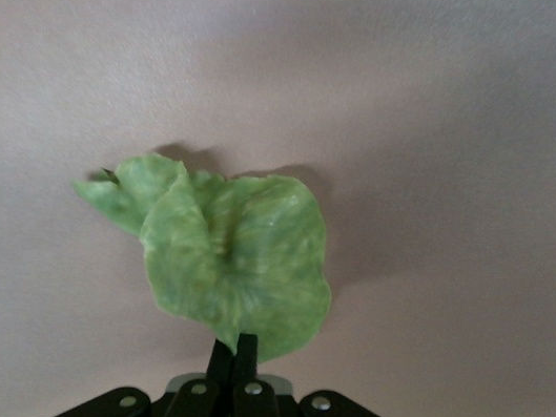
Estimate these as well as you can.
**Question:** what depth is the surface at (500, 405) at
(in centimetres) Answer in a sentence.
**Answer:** The surface at (500, 405) has a depth from the camera of 24.2 centimetres.

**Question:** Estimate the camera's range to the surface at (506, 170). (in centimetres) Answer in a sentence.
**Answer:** The z-distance from the camera to the surface at (506, 170) is 19.5 centimetres.

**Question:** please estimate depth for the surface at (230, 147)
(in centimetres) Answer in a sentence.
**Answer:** The surface at (230, 147) is at a depth of 18.8 centimetres.

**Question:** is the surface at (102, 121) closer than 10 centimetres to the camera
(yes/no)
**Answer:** No

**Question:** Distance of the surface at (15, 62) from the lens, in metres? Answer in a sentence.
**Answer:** The distance between the lens and the surface at (15, 62) is 0.174 metres.

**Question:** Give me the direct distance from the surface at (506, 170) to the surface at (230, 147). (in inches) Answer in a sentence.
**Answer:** The Euclidean distance from the surface at (506, 170) to the surface at (230, 147) measures 5.1 inches.

